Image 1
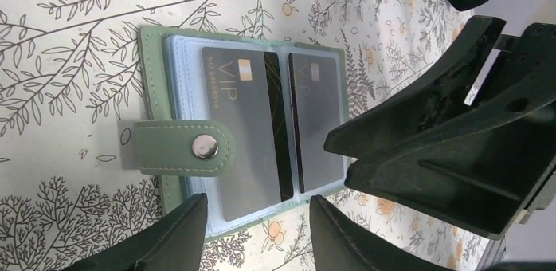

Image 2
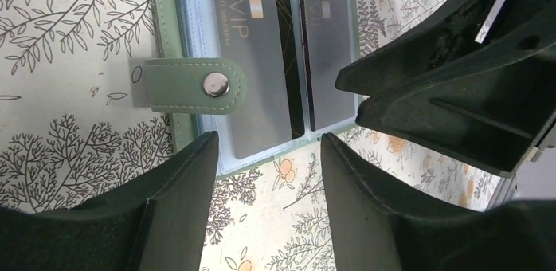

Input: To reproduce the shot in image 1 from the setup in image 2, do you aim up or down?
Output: Up.
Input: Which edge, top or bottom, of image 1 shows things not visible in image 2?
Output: Top.
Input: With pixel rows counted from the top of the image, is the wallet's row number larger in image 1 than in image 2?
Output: Yes.
